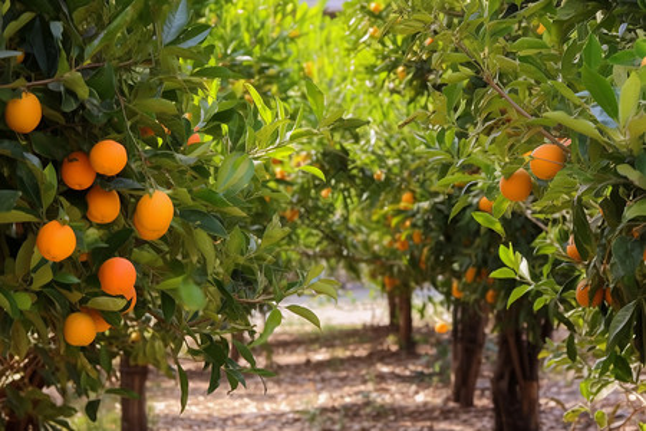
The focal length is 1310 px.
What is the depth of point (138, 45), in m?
2.196
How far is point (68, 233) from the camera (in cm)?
208.1
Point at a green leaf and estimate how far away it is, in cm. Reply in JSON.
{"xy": [576, 124], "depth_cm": 211.3}
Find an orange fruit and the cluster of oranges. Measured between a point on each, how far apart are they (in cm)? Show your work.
Orange fruit: pixel (154, 213), depth ≈ 211.3 cm
Cluster of oranges: pixel (540, 170), depth ≈ 240.7 cm
Gap in the image plane ≈ 67.8 cm
Depth gap = 240.7 - 211.3 = 29.4 cm
Straight-line distance = √(gap in the image plane² + depth gap²) = √(67.8² + 29.4²) = 73.9 cm
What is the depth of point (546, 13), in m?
2.672
